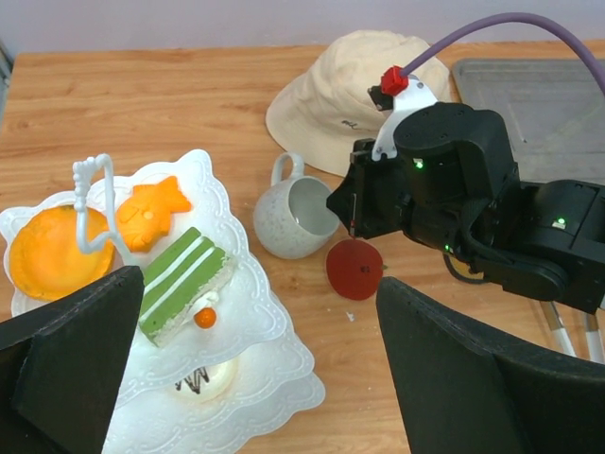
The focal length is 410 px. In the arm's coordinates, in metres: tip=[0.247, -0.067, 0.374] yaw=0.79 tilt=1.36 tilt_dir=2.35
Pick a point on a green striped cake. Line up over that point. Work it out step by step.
Green striped cake: at (190, 270)
Where the gripper would land: (251, 346)
Offset right in the image: about -0.039 m
Offset up in the image: about 0.040 m
Image right, in the arm's axes = (cos(yaw), sin(yaw)) = (cos(0.79), sin(0.79)) = (0.704, 0.710)
Image up, in the arm's axes = (-sin(yaw), cos(yaw)) = (-0.710, 0.704)
Move = offset right * image right + offset up * image up = -0.039 * (0.704, 0.710) + 0.040 * (-0.710, 0.704) = (-0.056, 0.000) m
Goal = tip + move = (0.247, -0.067) + (-0.056, 0.000) = (0.191, -0.067) m
Length of the move = sqrt((-0.056)^2 + 0.000^2) = 0.056 m
Already lined up (within 0.02 m)? 0.056 >= 0.02, so no
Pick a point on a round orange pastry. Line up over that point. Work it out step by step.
Round orange pastry: at (51, 269)
Where the gripper would land: (251, 346)
Offset right in the image: about -0.119 m
Offset up in the image: about 0.035 m
Image right, in the arm's axes = (cos(yaw), sin(yaw)) = (cos(0.79), sin(0.79)) = (0.704, 0.710)
Image up, in the arm's axes = (-sin(yaw), cos(yaw)) = (-0.710, 0.704)
Move = offset right * image right + offset up * image up = -0.119 * (0.704, 0.710) + 0.035 * (-0.710, 0.704) = (-0.109, -0.060) m
Goal = tip + move = (0.247, -0.067) + (-0.109, -0.060) = (0.138, -0.127) m
Length of the move = sqrt((-0.109)^2 + (-0.060)^2) = 0.124 m
Already lined up (within 0.02 m)? 0.124 >= 0.02, so no
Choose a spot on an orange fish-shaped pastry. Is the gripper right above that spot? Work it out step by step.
Orange fish-shaped pastry: at (157, 200)
Where the gripper would land: (251, 346)
Offset right in the image: about -0.067 m
Offset up in the image: about 0.090 m
Image right, in the arm's axes = (cos(yaw), sin(yaw)) = (cos(0.79), sin(0.79)) = (0.704, 0.710)
Image up, in the arm's axes = (-sin(yaw), cos(yaw)) = (-0.710, 0.704)
Move = offset right * image right + offset up * image up = -0.067 * (0.704, 0.710) + 0.090 * (-0.710, 0.704) = (-0.111, 0.016) m
Goal = tip + move = (0.247, -0.067) + (-0.111, 0.016) = (0.136, -0.051) m
Length of the move = sqrt((-0.111)^2 + 0.016^2) = 0.112 m
Lined up (within 0.02 m)? 0.112 >= 0.02, so no
